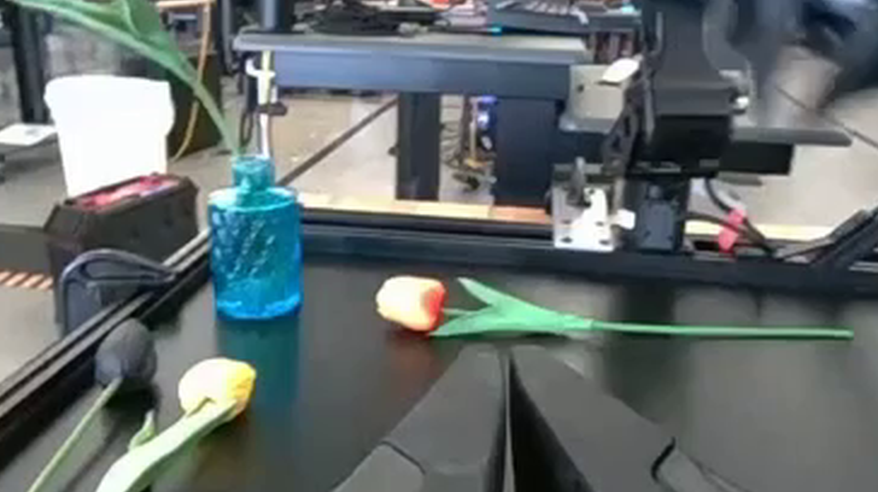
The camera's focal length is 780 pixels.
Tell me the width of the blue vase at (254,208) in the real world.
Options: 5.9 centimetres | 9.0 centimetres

5.9 centimetres

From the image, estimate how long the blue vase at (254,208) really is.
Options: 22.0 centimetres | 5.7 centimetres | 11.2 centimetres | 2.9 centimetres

11.2 centimetres

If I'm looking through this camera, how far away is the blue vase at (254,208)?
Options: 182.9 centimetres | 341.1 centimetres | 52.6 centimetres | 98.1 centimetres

52.6 centimetres

